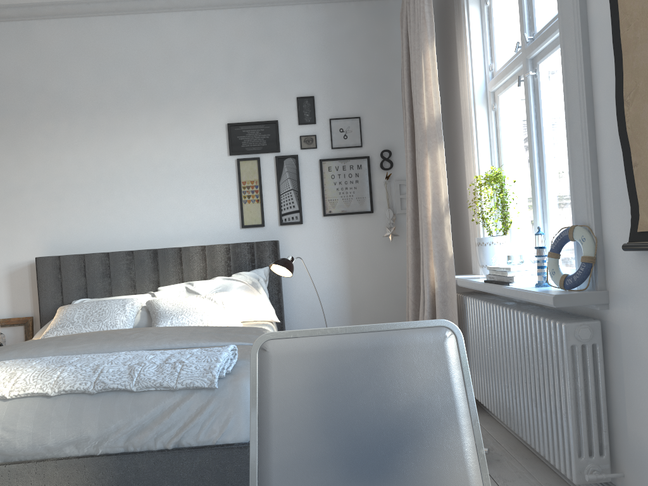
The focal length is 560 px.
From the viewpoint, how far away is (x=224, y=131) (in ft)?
13.3

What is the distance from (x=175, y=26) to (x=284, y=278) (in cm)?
198

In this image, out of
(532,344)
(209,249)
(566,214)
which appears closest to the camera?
(532,344)

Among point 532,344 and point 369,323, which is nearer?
point 532,344

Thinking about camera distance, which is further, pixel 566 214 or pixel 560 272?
pixel 566 214

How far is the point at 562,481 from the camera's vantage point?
2152 mm

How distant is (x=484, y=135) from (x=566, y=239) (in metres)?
1.26

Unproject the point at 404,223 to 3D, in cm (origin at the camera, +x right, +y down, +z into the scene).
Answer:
(59, -22, 411)

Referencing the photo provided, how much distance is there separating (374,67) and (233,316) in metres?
2.10

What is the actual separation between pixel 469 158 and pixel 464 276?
26.5 inches

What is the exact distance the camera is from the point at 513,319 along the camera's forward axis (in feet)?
7.72

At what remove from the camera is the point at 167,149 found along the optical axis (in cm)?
405

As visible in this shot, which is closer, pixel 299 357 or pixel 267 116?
pixel 299 357

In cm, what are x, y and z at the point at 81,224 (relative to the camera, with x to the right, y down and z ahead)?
(-175, -21, 404)

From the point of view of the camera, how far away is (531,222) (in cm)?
275

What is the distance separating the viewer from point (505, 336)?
96.3 inches

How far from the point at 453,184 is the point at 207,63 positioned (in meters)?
1.97

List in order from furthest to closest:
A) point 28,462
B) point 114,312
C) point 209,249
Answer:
point 209,249, point 114,312, point 28,462

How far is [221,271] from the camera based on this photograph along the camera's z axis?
3904 millimetres

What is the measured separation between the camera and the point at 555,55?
2376mm

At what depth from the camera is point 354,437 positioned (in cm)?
106

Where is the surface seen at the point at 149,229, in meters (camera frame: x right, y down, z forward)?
(-1.26, -0.17, 4.05)

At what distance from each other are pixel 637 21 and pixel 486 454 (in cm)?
169
